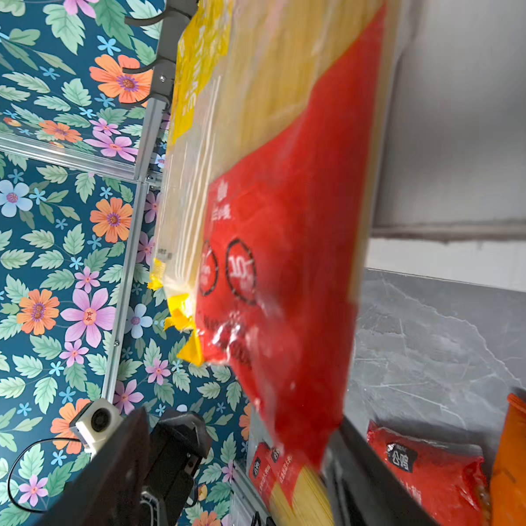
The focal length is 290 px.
Which side of the frame should the arm head for if it wants to touch the red pasta bag at pixel (436, 468): right or left?
=> right
Would turning the camera right swing it toward or away from the red pasta bag at pixel (436, 468)?
=> toward
